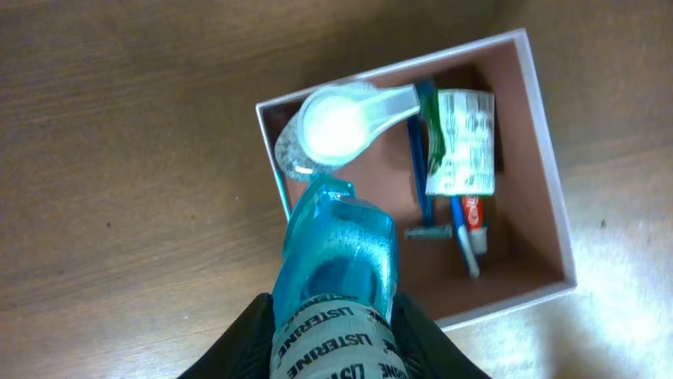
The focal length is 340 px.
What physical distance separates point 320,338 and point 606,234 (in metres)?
0.38

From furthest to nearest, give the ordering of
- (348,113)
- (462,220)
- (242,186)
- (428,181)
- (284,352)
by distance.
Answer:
(242,186), (462,220), (428,181), (348,113), (284,352)

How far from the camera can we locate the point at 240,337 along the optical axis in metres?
0.07

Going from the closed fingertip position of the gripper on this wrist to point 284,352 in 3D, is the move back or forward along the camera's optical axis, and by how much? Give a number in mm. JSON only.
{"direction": "back", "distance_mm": 19}

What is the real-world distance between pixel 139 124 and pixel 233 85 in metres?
0.10

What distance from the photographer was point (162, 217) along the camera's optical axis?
1.079ft

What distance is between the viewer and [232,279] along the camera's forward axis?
0.34 m

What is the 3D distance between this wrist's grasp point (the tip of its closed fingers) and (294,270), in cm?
1.9

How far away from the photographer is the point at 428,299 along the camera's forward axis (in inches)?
11.75

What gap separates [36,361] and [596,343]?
0.57m

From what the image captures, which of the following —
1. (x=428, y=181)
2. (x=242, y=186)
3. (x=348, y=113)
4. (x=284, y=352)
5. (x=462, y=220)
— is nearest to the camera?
(x=284, y=352)

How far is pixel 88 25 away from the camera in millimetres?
312

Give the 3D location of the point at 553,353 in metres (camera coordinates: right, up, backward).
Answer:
(0.224, -0.169, -0.351)

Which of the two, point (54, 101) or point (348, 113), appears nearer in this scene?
point (348, 113)

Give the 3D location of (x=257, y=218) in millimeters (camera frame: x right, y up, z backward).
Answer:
(-78, -27, -331)

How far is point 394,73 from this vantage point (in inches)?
9.93

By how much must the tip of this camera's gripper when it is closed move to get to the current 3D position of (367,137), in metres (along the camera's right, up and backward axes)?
(0.015, 0.059, -0.071)

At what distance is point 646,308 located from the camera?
0.35 m

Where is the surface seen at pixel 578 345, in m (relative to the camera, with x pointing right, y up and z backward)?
(0.250, -0.161, -0.351)

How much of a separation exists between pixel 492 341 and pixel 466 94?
0.821 ft

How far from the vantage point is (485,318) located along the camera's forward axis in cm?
24.8

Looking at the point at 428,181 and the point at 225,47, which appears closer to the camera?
the point at 428,181

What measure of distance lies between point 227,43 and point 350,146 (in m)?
0.22

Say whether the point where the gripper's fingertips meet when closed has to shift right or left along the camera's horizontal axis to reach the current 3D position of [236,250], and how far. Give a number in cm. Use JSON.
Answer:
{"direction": "left", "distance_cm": 9.9}

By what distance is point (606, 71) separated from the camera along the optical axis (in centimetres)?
32.5

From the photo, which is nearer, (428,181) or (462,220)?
(428,181)

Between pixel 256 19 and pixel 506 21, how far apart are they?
23.4 cm
